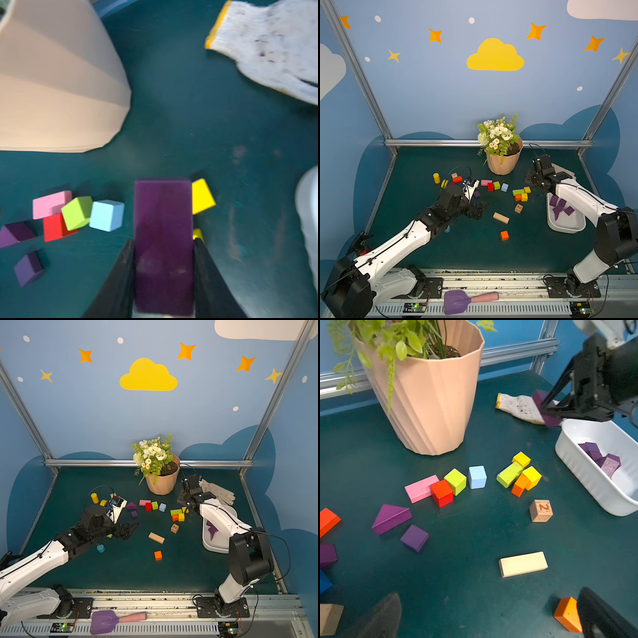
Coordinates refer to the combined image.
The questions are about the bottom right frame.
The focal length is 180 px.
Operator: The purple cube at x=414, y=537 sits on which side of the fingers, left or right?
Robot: Should be left.
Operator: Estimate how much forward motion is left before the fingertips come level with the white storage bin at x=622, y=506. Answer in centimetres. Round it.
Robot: 23 centimetres from the fingertips.
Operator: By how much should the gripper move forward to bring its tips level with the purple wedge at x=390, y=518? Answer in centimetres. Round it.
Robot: That'd be 16 centimetres.
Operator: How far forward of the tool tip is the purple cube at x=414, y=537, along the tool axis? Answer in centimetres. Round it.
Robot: 15 centimetres ahead.
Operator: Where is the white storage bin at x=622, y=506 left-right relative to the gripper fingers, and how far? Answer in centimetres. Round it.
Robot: My estimate is 26 centimetres right.
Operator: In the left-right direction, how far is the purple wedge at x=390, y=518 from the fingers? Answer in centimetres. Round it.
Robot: Estimate: 15 centimetres left.
